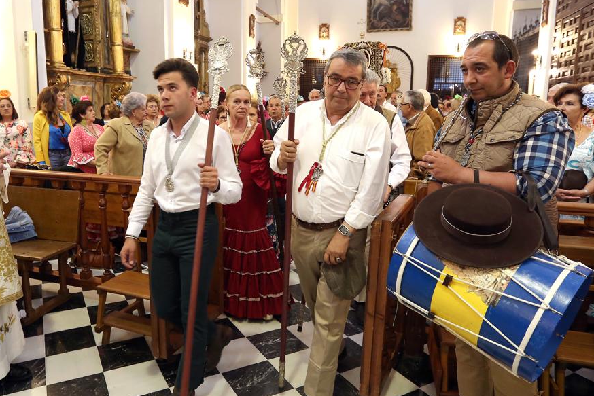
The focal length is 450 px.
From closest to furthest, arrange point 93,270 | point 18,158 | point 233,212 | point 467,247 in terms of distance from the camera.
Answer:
point 467,247 < point 233,212 < point 93,270 < point 18,158

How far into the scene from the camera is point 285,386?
2.65m

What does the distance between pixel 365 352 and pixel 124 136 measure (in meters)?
2.92

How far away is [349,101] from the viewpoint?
2.20 m

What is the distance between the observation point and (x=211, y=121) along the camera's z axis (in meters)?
2.09

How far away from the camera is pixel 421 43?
15.7 m

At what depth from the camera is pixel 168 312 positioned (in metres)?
2.37

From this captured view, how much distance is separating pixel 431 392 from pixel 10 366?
246 centimetres

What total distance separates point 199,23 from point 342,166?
1065 cm

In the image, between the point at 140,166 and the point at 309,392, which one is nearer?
the point at 309,392

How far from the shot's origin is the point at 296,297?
386 centimetres

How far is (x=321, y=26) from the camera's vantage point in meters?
16.1

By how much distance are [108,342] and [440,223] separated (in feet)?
7.76

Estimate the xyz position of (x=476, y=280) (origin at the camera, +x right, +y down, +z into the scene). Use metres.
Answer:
(0.62, 0.29, 1.65)

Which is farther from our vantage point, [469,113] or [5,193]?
[5,193]

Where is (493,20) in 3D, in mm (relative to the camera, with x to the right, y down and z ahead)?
(6290, -5783, 15125)

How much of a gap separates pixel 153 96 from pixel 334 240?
351 cm

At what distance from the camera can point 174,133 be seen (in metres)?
2.28

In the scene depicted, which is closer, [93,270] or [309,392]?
[309,392]

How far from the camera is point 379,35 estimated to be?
52.5ft

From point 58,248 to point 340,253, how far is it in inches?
88.2

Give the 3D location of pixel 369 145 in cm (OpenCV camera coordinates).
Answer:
(33, -25, 215)

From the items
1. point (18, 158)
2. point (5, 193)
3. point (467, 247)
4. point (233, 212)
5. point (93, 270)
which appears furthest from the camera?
point (18, 158)
